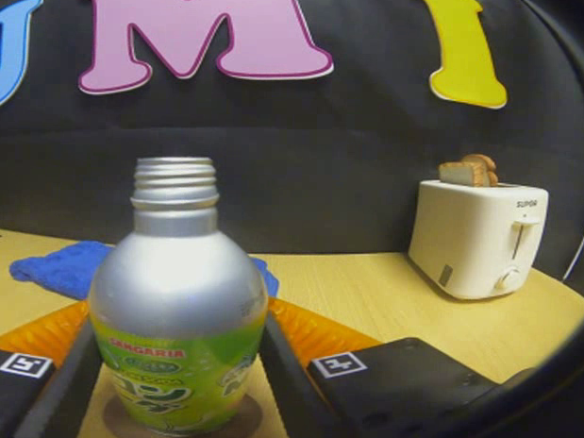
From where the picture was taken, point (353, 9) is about 0.349 m away.
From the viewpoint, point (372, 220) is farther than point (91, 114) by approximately 0.130 m.
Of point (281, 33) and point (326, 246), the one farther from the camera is point (326, 246).
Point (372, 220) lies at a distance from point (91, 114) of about 0.494 m.
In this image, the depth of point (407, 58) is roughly 0.385 m.
